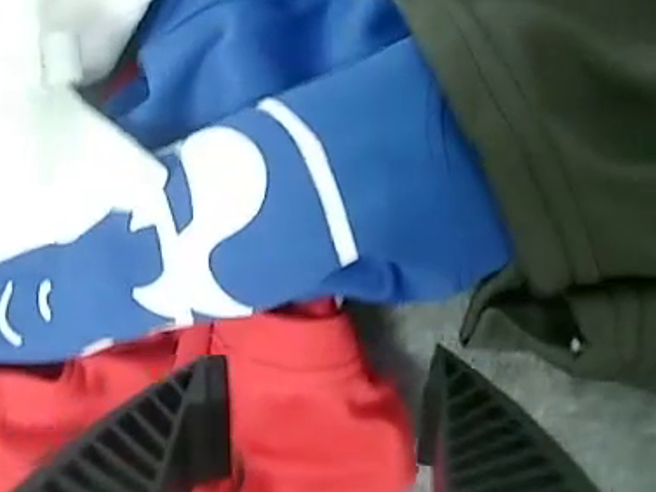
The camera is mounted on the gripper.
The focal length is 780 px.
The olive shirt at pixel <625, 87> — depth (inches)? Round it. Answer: Along the camera's viewing axis, the olive shirt at pixel <625, 87> is 9 in out.
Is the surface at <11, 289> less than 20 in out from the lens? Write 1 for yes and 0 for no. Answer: 1
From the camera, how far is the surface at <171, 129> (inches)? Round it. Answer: The distance from the camera to the surface at <171, 129> comes out to 9 in.
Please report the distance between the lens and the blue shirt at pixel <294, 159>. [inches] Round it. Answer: The z-distance from the camera to the blue shirt at pixel <294, 159> is 9 in.
